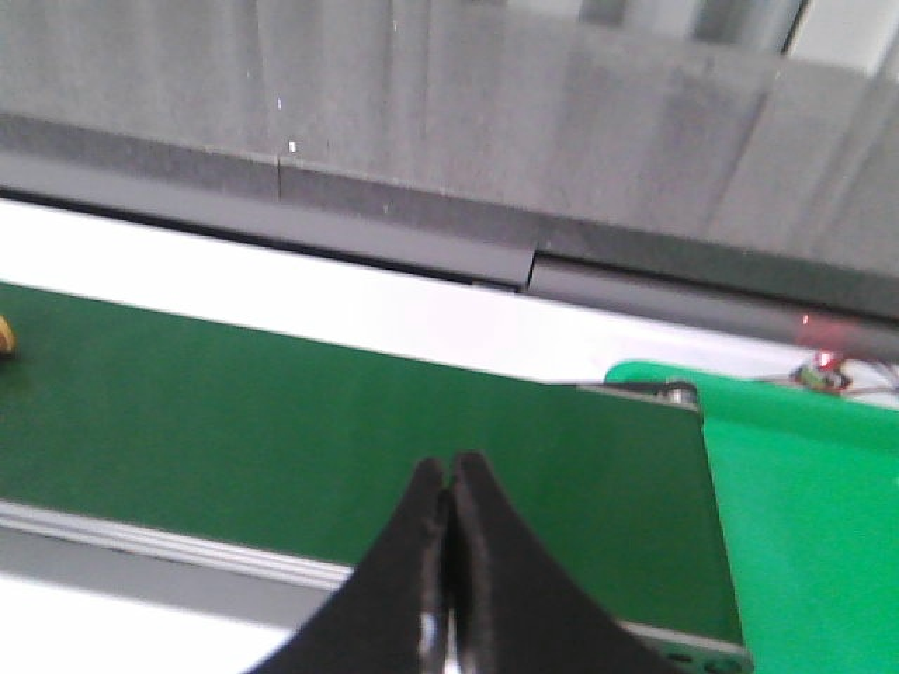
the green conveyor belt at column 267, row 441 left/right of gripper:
Left.
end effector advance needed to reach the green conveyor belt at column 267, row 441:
22.5 centimeters.
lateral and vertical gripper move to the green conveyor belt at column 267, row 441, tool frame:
9.9 centimeters left, 11.9 centimeters down.
